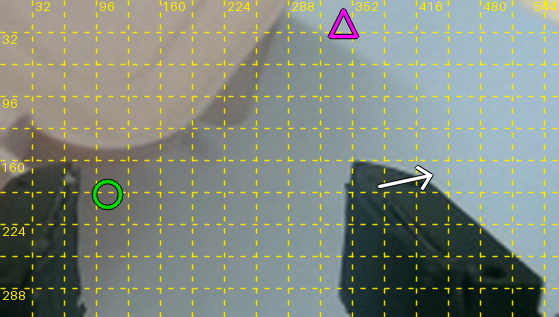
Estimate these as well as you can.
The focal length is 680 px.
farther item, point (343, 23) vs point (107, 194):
point (343, 23)
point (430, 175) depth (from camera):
11 inches
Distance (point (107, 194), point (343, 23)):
5 inches
